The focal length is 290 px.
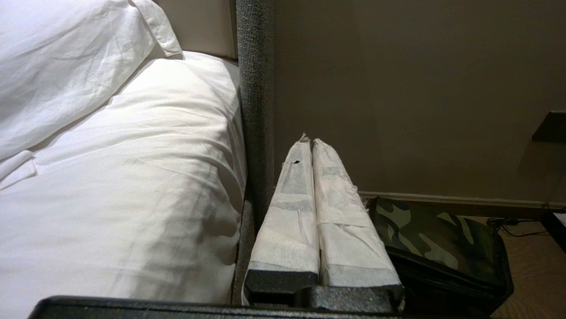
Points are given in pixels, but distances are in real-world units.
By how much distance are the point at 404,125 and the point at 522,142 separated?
0.353 m

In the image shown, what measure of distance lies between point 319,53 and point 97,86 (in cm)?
51.0

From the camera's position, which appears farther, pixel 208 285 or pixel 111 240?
pixel 208 285

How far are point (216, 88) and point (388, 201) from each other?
0.586m

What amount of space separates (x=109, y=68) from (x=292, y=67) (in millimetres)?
449

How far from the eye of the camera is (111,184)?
0.275m

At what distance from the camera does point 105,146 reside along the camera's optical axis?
0.319 m

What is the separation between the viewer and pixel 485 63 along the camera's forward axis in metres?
0.699

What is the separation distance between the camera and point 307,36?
694 millimetres

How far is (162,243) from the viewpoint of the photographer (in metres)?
0.252

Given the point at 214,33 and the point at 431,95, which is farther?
the point at 431,95

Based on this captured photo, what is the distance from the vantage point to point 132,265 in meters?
0.223

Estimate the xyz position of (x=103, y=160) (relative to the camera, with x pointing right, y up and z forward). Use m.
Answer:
(-0.184, 0.004, 0.300)

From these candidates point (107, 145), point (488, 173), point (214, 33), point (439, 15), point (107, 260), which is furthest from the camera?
point (488, 173)

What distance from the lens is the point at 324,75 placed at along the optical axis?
2.465 feet

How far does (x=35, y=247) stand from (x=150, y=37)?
380mm

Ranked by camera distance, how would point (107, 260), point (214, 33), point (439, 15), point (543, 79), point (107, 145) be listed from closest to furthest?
point (107, 260), point (107, 145), point (214, 33), point (439, 15), point (543, 79)

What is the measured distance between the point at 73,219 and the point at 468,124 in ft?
3.015

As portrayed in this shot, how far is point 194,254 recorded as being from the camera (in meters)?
0.288

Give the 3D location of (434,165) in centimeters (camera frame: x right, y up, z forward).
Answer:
(48.7, -0.4, 90.1)

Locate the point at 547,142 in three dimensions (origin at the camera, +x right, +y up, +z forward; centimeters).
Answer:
(77.8, 6.2, 82.1)

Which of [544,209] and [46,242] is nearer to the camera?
[46,242]

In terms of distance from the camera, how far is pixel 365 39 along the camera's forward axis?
2.254ft
